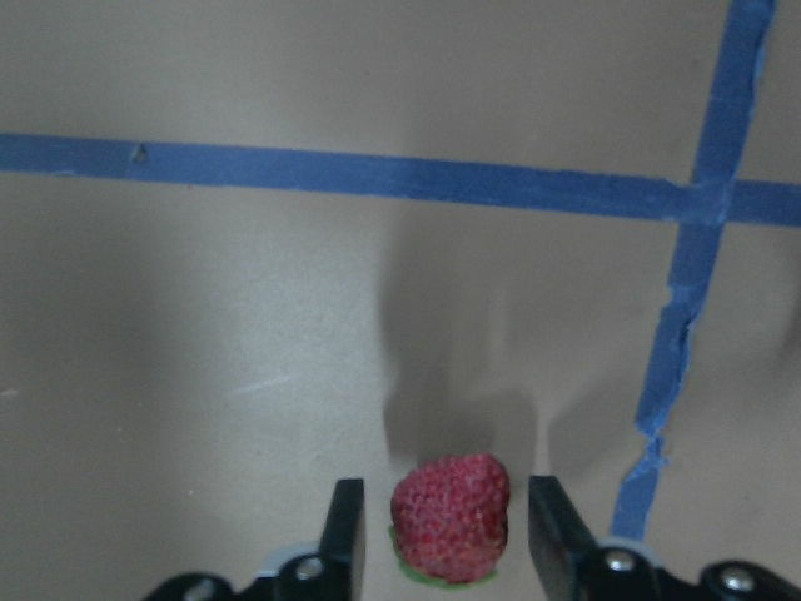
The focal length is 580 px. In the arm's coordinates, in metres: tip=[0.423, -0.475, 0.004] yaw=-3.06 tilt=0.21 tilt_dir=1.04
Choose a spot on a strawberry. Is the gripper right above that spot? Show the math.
Strawberry: pixel (448, 503)
Where the gripper would land: (446, 511)
Error right in the picture ≈ 0.001 m
Error up in the picture ≈ 0.011 m
Picture right, in the arm's axes = (cos(yaw), sin(yaw)) = (cos(-3.06), sin(-3.06)) = (-0.997, -0.082)
Picture up, in the arm's axes = (-sin(yaw), cos(yaw)) = (0.082, -0.997)
Move = error right × picture right + error up × picture up = 0.001 × (-0.997, -0.082) + 0.011 × (0.082, -0.997) = (0.000, -0.011) m
Goal = tip + move = (0.423, -0.475) + (0.000, -0.011) = (0.423, -0.486) m
Length of the move = √(0.000² + (-0.011)²) = 0.011 m
Lined up (within 0.02 m)? 0.011 < 0.02, so yes
